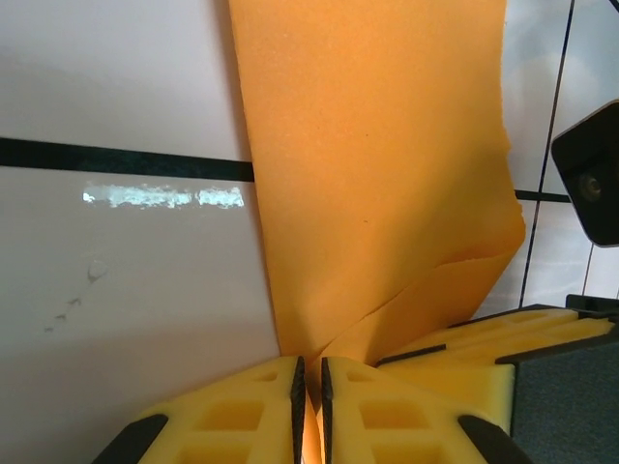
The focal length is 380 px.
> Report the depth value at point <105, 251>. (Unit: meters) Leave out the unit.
0.063
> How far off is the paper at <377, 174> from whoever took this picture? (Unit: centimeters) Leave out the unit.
10.0
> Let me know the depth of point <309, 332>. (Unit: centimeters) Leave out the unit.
9.4
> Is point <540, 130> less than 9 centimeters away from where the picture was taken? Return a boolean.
false
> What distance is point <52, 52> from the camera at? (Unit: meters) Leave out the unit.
0.054
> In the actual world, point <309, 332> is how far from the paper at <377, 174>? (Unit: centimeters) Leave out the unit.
4.4
